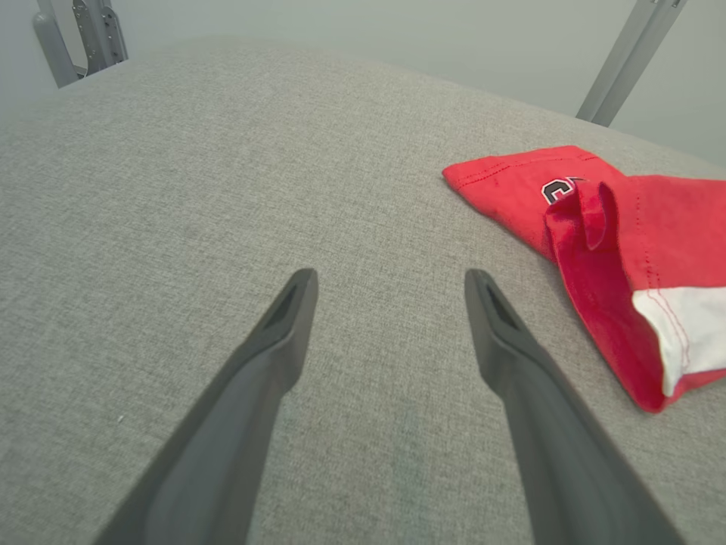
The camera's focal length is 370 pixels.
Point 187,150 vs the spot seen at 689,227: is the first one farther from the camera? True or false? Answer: True.
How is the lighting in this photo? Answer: Soft and even
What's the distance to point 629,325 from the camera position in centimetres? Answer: 16.3
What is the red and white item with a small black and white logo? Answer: A piece of folded fabric
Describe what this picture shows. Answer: Two grey gripper fingers reach over a grey textured surface with a crumpled red and white piece of fabric on the right and metal bars in the background.
